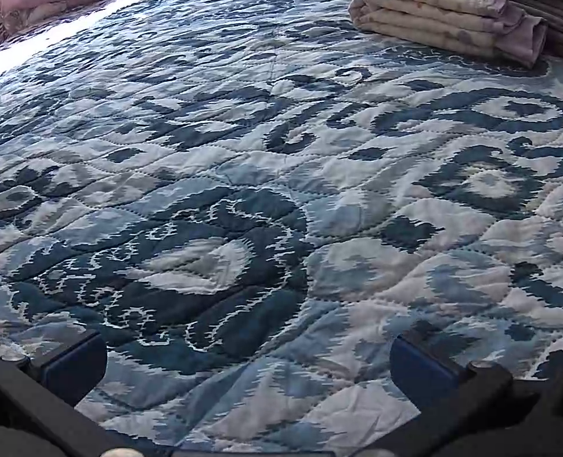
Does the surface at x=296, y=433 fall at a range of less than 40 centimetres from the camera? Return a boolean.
True
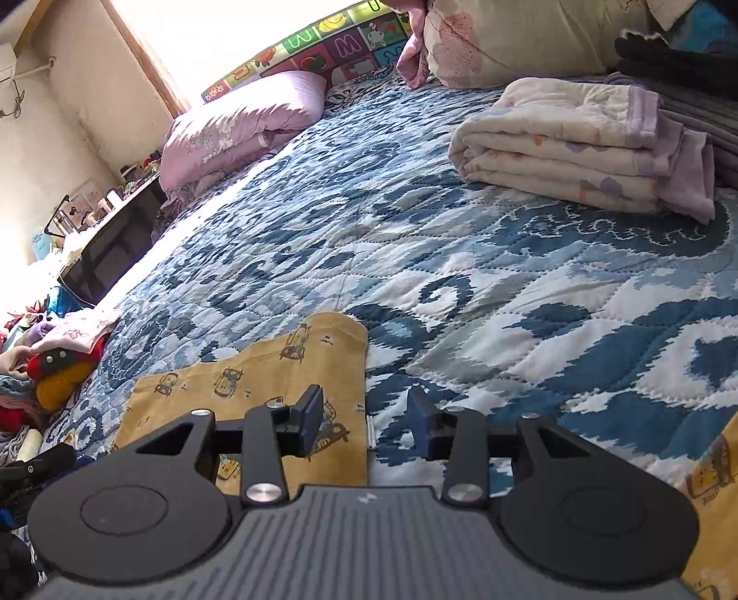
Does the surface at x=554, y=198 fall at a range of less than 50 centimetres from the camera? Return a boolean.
True
